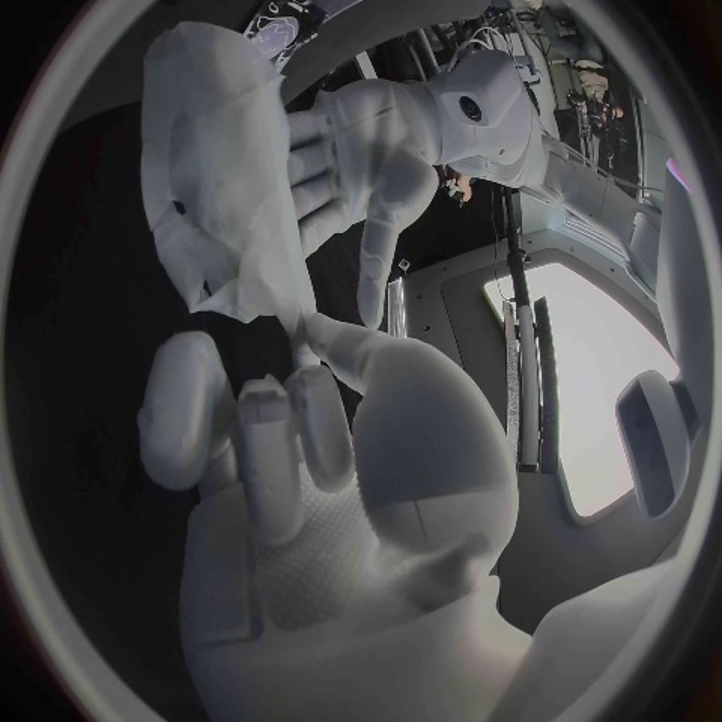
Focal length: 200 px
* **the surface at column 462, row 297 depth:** 205.7cm
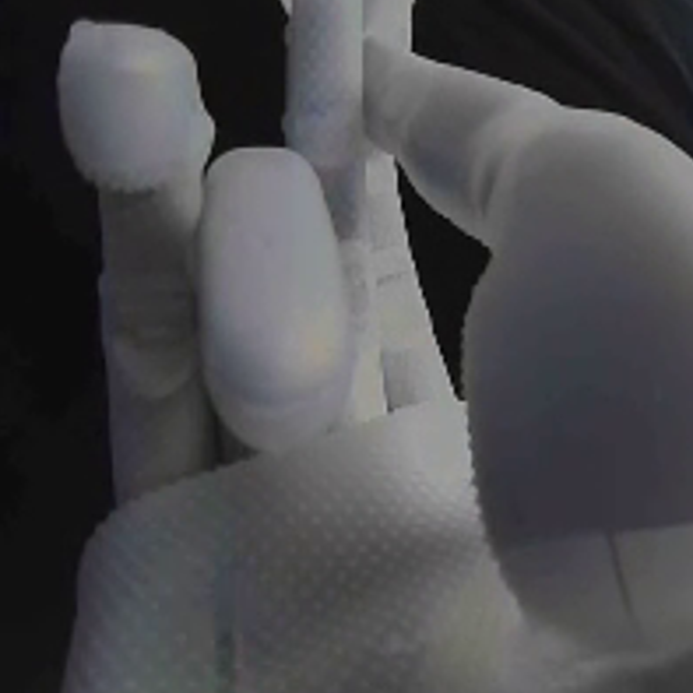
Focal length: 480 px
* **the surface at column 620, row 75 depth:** 84.4cm
